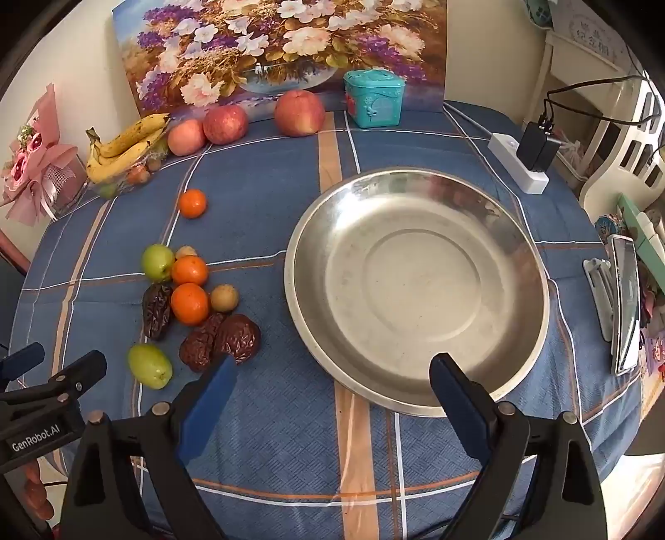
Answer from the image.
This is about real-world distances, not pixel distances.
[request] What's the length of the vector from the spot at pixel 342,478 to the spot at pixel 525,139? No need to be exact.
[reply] Roughly 42 cm.
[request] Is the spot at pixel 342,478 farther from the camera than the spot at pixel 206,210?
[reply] No
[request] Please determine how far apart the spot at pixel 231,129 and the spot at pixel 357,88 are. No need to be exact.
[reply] roughly 20 cm
